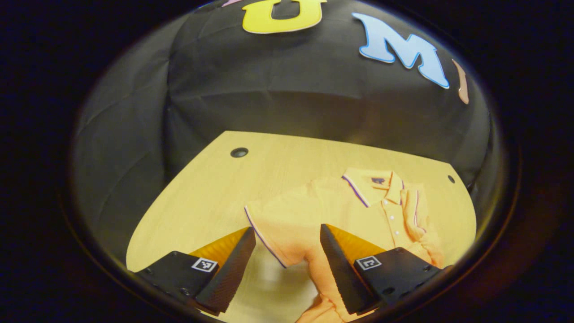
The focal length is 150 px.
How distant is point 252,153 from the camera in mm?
428

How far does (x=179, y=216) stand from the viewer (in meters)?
0.23

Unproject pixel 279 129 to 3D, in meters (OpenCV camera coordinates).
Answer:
(-0.029, -0.150, 0.520)

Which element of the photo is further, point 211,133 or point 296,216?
point 211,133

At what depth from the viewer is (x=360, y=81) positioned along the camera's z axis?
1.094ft

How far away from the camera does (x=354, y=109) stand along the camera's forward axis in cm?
40.4

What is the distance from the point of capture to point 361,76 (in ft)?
1.06

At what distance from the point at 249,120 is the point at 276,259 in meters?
0.51

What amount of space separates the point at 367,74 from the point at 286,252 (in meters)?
0.56

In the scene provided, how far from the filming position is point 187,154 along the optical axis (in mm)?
716

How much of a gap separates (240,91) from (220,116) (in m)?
0.16

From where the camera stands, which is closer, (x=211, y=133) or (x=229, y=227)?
(x=229, y=227)

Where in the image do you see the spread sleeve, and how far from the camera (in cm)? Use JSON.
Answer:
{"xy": [269, 224], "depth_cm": 23.1}

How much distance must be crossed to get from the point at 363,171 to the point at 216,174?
1.311 ft

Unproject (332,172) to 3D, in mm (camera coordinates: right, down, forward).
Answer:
(119, 23, 366)

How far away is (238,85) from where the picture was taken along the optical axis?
428mm

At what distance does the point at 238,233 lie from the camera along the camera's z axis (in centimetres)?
11.9

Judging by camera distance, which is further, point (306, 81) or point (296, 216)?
point (306, 81)
